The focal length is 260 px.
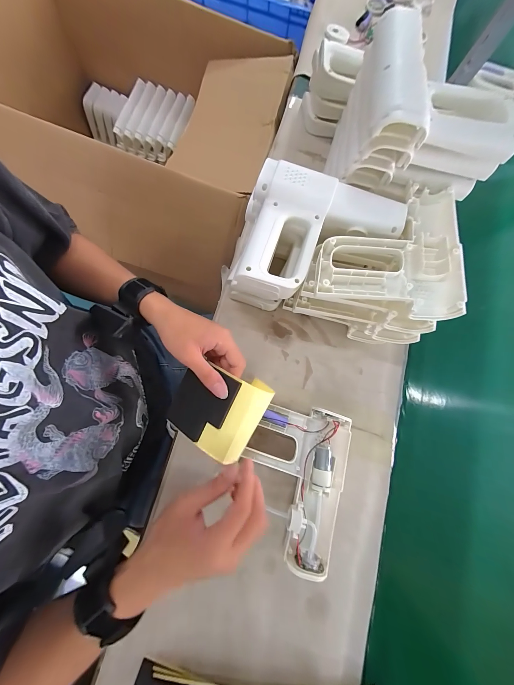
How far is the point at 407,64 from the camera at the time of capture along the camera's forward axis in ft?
1.015

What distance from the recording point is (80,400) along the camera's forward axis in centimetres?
28.5

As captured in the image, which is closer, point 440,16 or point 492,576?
point 440,16

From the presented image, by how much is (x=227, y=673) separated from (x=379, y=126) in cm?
71.7

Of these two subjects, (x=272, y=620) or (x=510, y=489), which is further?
(x=510, y=489)

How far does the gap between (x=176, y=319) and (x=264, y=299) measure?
15.9 cm

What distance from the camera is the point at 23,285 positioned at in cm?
21.4

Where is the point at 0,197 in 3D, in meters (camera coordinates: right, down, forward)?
(-0.254, -0.144, 0.255)

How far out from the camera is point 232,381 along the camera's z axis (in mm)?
314

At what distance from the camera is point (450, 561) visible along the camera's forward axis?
87.5 centimetres

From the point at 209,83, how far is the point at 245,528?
95.9 centimetres

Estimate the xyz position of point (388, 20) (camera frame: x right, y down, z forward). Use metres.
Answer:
(0.172, -0.419, 0.334)

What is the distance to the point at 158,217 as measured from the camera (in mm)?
547

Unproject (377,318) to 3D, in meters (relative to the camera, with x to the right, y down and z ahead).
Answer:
(0.176, -0.036, 0.374)

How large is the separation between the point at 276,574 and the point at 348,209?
0.523 m

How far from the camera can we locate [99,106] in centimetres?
81.3

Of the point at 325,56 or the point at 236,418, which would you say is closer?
the point at 236,418

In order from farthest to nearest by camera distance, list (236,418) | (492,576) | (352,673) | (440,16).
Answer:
(492,576) → (440,16) → (352,673) → (236,418)

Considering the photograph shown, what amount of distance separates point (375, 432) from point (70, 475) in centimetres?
41.7

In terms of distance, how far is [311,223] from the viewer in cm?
34.9

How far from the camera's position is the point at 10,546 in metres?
0.215

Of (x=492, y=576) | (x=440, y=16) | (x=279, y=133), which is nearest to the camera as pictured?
(x=279, y=133)

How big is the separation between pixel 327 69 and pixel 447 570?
4.609 feet
